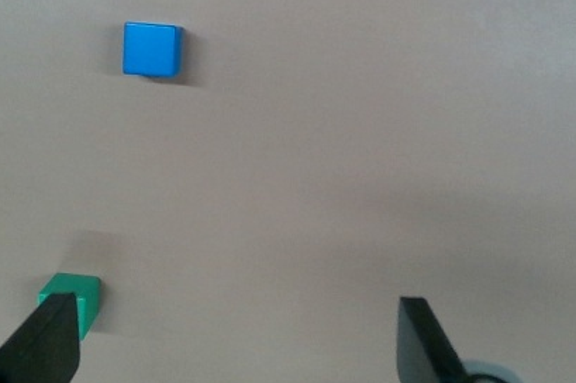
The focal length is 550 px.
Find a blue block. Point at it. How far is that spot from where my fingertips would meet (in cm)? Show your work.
Where the fingertips would meet: pixel (243, 310), depth ≈ 16.4 cm
Blue block: pixel (152, 45), depth ≈ 52.7 cm
Ahead = object depth - fingertip depth = 52.7 - 16.4 = 36.3 cm
Right of the fingertips ≈ -11.2 cm
Down from the fingertips ≈ -12.4 cm
Total distance = √(ahead² + right² + down²) = √(36.3² + (-11.2)² + (-12.4)²) = 40.0 cm
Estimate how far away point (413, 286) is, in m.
0.622
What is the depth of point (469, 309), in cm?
62.9
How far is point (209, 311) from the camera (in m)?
0.618
